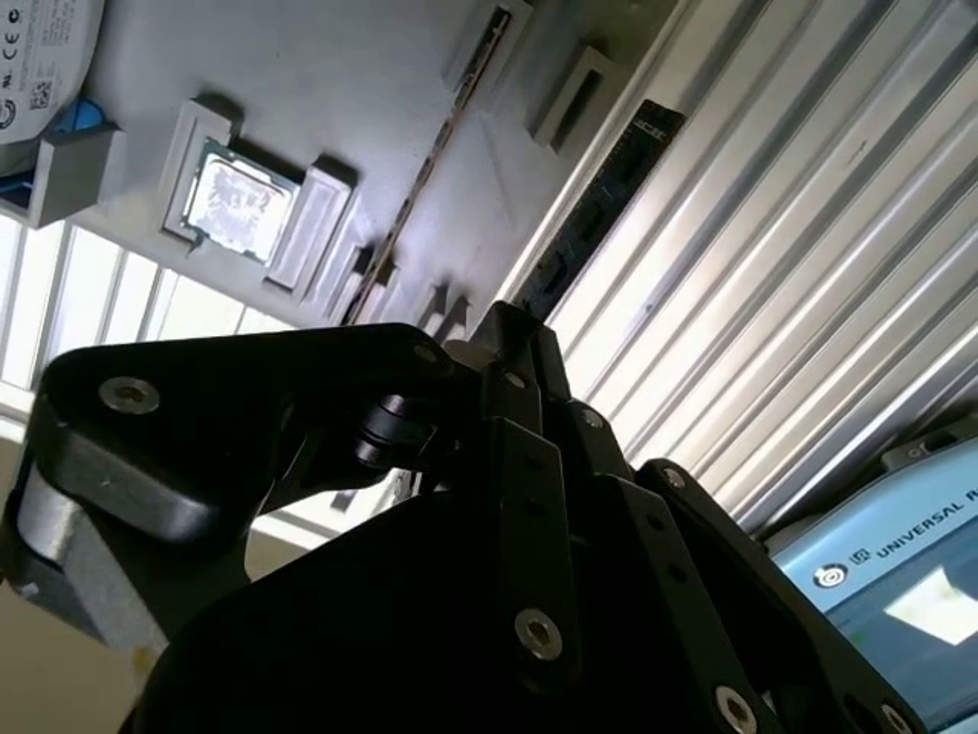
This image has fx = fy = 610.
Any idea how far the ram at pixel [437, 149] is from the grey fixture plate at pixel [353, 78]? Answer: around 3.9 centimetres
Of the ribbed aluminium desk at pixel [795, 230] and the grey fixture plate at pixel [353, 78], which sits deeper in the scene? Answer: the ribbed aluminium desk
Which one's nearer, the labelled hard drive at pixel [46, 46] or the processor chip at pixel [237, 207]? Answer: the labelled hard drive
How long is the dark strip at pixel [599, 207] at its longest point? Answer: around 5.6 centimetres
